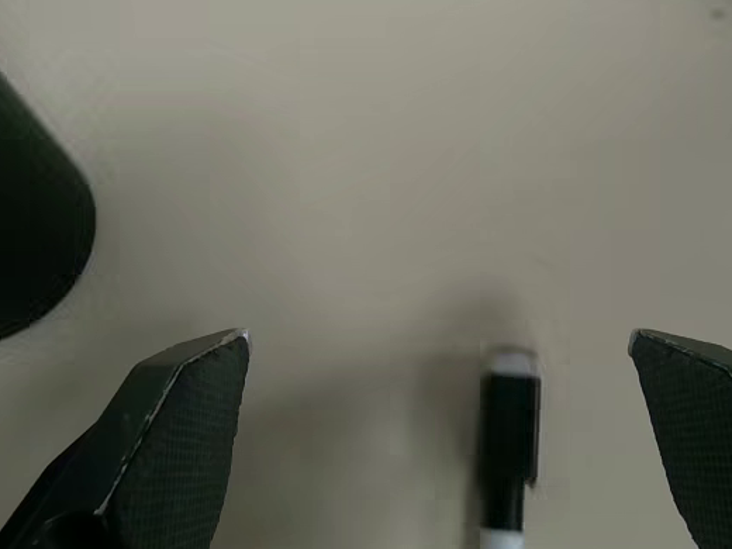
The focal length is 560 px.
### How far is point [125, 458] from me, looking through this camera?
60mm

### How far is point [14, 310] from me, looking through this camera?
130mm

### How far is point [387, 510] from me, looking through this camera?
113mm

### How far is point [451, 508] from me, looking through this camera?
114mm

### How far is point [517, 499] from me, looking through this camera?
110mm

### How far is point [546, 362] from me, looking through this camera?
125mm

